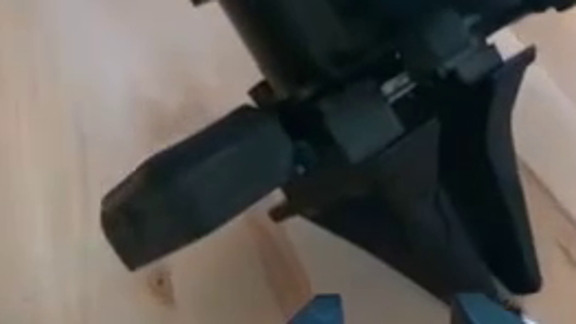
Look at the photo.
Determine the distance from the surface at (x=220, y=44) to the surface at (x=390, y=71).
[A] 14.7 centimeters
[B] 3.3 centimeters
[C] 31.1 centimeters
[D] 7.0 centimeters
A
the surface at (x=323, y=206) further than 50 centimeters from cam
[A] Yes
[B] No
B
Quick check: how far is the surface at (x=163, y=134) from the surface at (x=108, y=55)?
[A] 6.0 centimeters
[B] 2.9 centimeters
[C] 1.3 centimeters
A
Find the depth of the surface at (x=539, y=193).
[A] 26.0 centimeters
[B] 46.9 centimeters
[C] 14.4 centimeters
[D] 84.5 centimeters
A
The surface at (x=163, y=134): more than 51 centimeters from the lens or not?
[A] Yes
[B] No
B
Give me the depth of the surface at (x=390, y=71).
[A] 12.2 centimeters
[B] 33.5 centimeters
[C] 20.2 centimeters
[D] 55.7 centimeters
C
